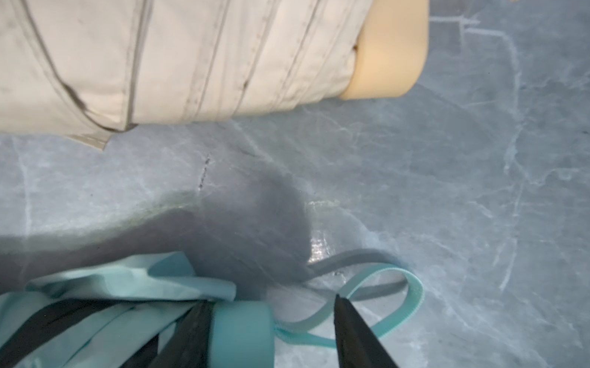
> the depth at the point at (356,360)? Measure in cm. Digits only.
7.6
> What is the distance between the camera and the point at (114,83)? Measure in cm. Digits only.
5.9
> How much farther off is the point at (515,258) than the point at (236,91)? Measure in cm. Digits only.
7.4
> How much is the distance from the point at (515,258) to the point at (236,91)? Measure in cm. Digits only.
16.3
